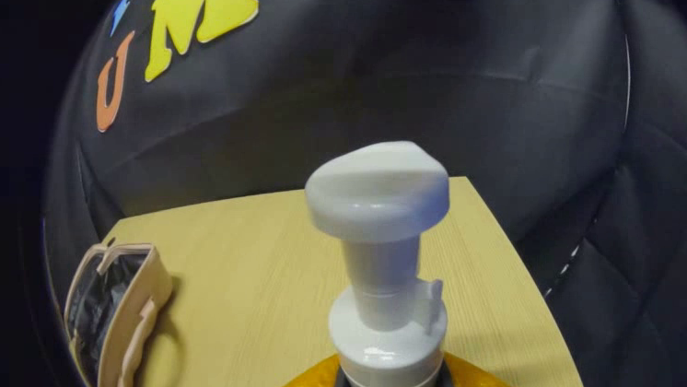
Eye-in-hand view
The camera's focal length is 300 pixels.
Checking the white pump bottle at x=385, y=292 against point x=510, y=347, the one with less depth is the white pump bottle at x=385, y=292.
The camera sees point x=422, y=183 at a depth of 68 mm.
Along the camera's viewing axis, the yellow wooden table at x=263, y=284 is 370 mm out.
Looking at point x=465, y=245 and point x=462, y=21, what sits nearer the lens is point x=465, y=245.
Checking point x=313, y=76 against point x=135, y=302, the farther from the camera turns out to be point x=313, y=76.
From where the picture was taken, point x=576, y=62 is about 457 mm away.
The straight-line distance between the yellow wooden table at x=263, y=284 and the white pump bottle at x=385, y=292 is 330 mm.
